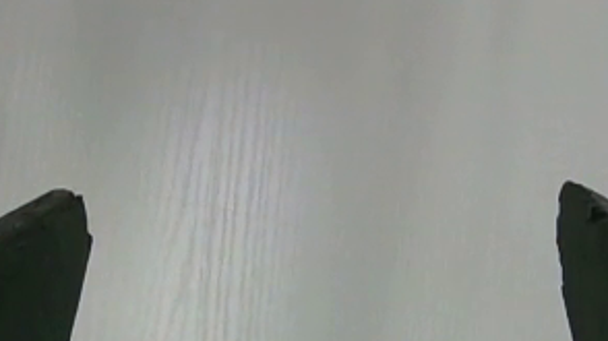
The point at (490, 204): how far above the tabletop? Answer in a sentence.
Relative to the tabletop, the height of the point at (490, 204) is 0.0 cm.
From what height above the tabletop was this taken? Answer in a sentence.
The lens's height over the tabletop is 30.5 cm.
